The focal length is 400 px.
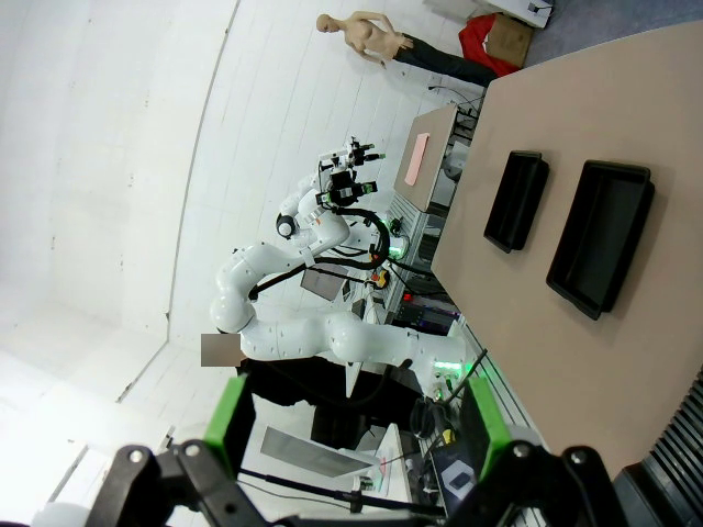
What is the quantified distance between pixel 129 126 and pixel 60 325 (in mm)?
2074

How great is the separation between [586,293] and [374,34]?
3104 millimetres

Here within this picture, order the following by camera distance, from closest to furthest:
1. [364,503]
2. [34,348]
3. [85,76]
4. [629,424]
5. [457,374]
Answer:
1. [629,424]
2. [364,503]
3. [457,374]
4. [34,348]
5. [85,76]

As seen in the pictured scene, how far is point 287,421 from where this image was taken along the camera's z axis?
3.033 metres

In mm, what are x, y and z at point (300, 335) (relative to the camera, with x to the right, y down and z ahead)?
(-137, 162, 1018)

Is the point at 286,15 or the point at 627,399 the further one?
the point at 286,15

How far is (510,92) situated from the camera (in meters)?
0.849

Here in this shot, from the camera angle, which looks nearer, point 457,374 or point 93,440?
point 457,374

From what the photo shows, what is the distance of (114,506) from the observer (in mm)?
71

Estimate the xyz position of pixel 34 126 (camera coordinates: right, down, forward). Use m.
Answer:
(-3.354, -1.551, 2.940)

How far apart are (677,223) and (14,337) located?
4.238m

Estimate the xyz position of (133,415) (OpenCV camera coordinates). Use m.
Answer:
(-1.656, 1.072, 2.511)

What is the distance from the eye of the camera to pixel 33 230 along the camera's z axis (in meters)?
3.223

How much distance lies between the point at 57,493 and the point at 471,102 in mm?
4528

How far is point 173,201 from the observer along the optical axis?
3368 millimetres

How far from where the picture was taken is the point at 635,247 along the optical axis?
1.256 feet

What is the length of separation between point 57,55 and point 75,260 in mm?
2232

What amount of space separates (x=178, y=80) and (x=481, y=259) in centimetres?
341.3

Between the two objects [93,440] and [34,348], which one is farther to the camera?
[34,348]

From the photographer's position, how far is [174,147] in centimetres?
323.7

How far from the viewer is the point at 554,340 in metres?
0.511

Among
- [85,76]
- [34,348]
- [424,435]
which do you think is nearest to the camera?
[424,435]

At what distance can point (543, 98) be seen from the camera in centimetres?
67.8
